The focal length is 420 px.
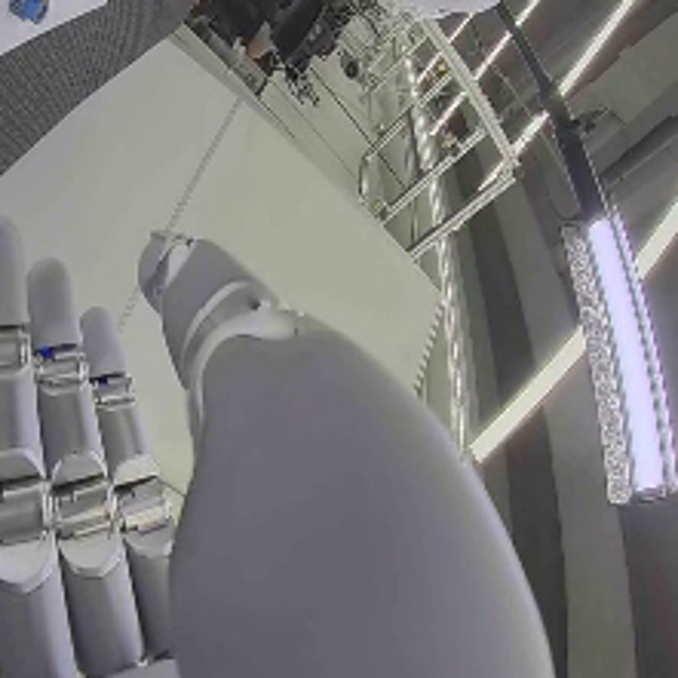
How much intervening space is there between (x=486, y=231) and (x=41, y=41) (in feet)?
11.600

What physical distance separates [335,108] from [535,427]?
2.262m

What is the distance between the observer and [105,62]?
46.5 centimetres

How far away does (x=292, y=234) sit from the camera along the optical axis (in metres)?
1.433

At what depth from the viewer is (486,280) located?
3.298 m

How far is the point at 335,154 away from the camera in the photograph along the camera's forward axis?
3007 mm

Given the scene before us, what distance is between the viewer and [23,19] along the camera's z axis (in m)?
0.219

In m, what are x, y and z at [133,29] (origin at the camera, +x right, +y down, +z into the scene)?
(-0.256, -0.356, 0.479)

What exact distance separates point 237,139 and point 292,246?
1.139 ft

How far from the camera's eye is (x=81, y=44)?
13.91 inches

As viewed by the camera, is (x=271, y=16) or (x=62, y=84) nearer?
(x=62, y=84)

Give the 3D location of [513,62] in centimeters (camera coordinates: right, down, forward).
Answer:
(167.8, -200.0, 351.7)

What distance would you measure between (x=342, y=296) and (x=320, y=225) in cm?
21.3

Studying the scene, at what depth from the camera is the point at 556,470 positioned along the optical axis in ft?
8.153

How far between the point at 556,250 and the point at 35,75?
3.238 meters

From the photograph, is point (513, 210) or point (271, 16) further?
point (513, 210)

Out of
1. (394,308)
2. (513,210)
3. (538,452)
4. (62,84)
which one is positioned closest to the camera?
(62,84)

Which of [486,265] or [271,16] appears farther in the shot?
[486,265]

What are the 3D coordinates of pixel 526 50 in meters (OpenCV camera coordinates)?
(0.386, -0.448, 0.744)

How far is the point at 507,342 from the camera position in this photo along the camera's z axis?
9.839 ft

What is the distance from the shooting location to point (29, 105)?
31.9cm

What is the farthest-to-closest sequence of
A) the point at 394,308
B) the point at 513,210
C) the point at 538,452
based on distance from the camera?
the point at 513,210
the point at 538,452
the point at 394,308

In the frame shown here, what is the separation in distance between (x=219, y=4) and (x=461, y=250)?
8.021ft
